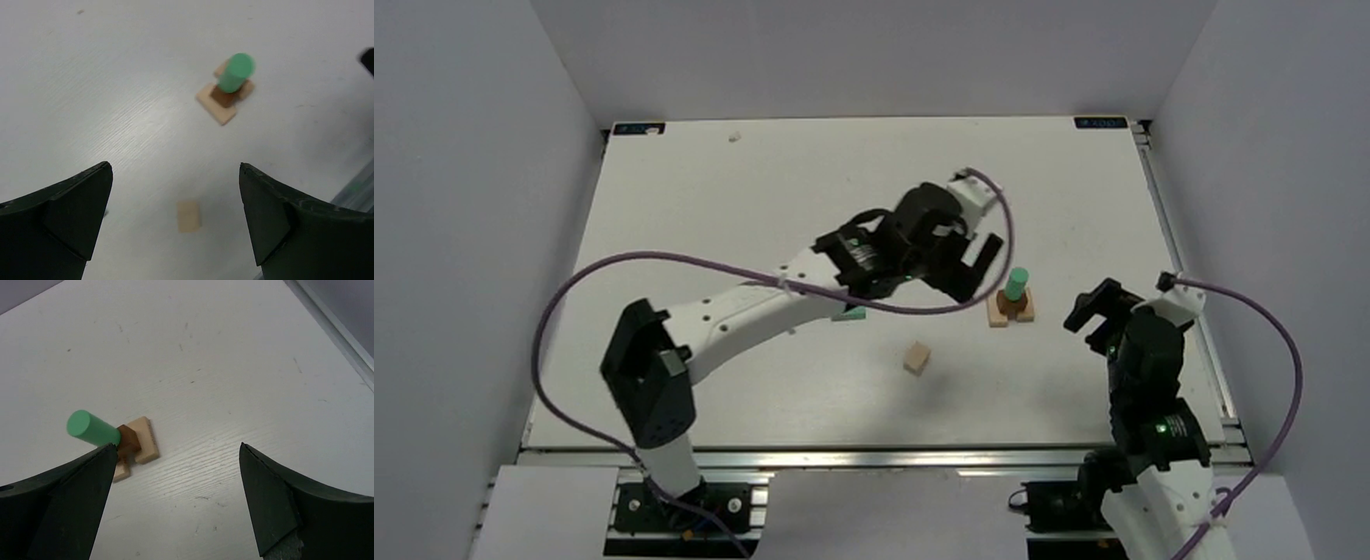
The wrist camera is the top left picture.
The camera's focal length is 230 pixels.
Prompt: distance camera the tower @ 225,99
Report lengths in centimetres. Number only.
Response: 32.7

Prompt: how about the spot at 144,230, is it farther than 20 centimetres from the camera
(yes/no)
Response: yes

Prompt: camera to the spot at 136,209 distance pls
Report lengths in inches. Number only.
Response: 13.3

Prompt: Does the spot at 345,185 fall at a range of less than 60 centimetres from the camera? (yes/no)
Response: yes

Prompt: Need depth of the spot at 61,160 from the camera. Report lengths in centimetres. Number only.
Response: 33.6

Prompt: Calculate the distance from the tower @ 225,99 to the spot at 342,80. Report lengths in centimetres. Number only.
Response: 20.6

